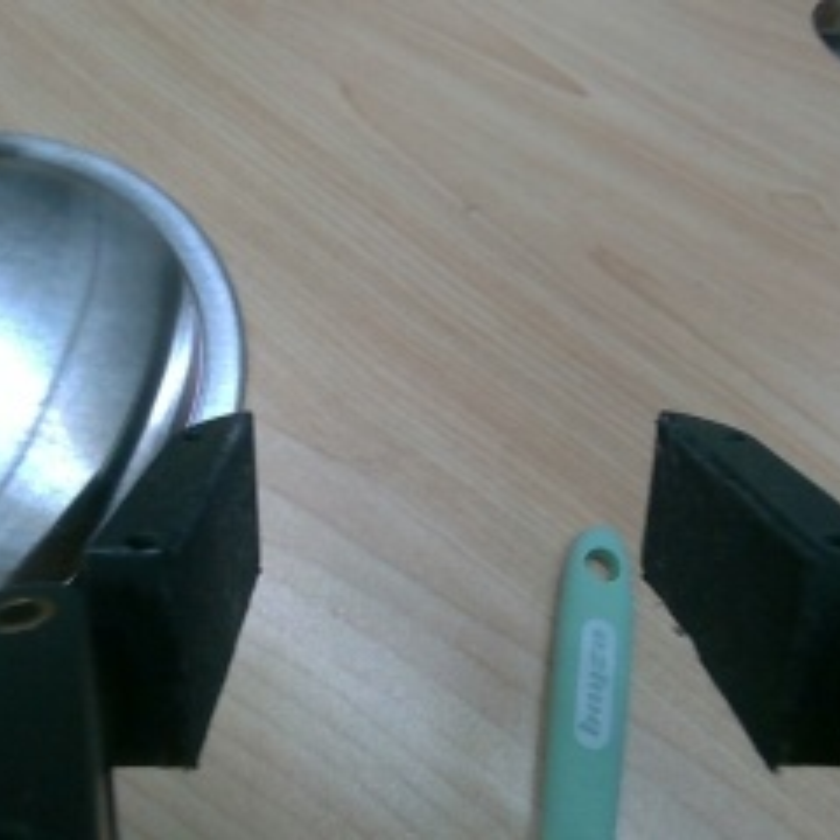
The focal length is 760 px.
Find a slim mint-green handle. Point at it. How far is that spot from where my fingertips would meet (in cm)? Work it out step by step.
Where the fingertips would meet: pixel (450, 463), depth ≈ 11.2 cm
Slim mint-green handle: pixel (586, 708), depth ≈ 14.7 cm
Forward = object depth - fingertip depth = 14.7 - 11.2 = 3.5 cm
Right of the fingertips ≈ 2.9 cm
Down from the fingertips ≈ 5.0 cm
Distance = √(forward² + right² + down²) = √(3.5² + 2.9² + 5.0²) = 6.8 cm
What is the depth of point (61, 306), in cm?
18.0
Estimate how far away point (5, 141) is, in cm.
20.0
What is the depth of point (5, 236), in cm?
18.8
